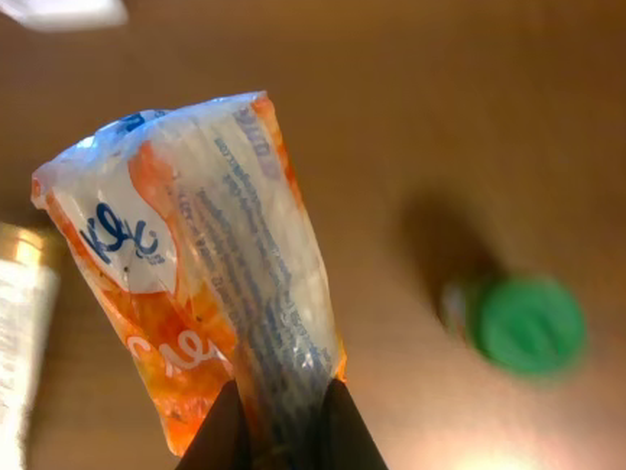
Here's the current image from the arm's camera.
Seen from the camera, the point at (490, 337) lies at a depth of 30.9 cm.
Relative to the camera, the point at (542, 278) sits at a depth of 39.3 cm.
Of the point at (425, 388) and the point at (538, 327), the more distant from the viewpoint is the point at (425, 388).
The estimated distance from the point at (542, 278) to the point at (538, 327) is 9.6 cm.
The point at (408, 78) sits 38.4 cm from the camera.
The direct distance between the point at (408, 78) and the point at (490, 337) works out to 20.9 cm.
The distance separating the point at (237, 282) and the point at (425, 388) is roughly 35.1 cm.
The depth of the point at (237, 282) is 7.5 cm.
